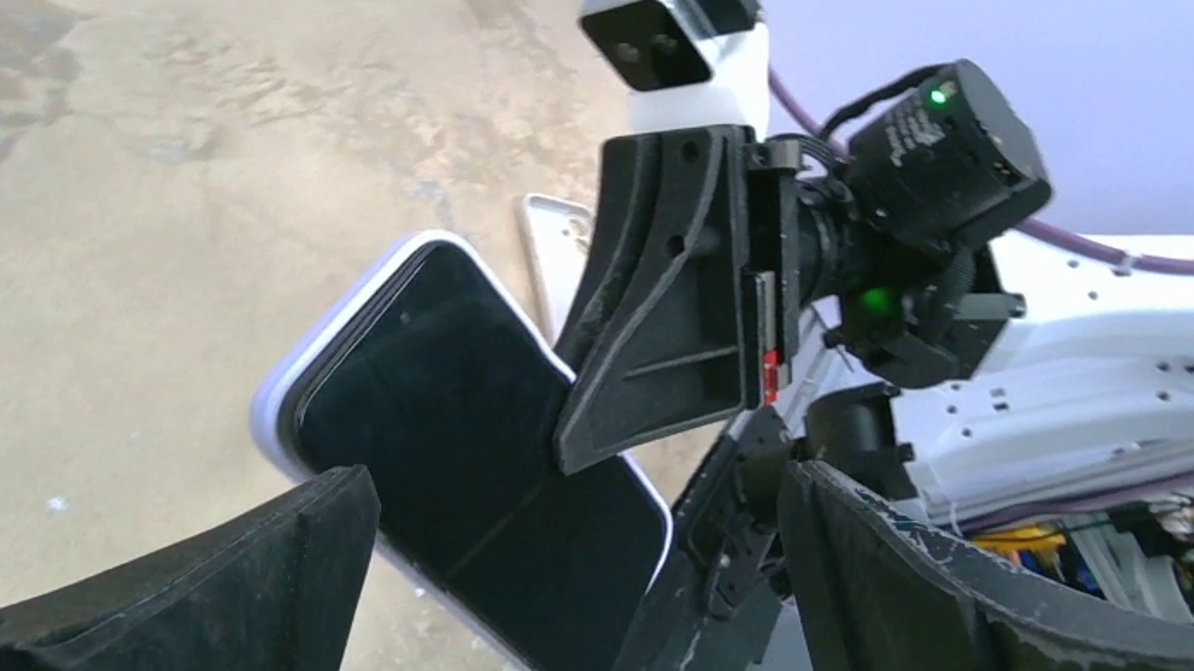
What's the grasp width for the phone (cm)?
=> Approx. 7.0 centimeters.
